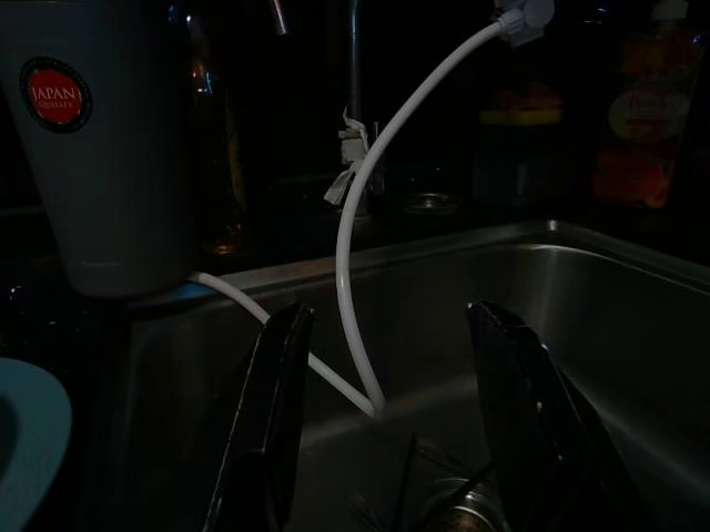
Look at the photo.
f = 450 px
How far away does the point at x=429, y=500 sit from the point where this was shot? 43.7 centimeters.
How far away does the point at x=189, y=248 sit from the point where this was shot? 38.9 centimeters.
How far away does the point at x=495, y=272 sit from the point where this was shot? 52.8 centimeters.
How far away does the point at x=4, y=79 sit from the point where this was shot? 29.3 centimeters.
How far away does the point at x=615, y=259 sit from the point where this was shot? 49.0 centimeters.
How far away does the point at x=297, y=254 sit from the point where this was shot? 45.4 centimeters.
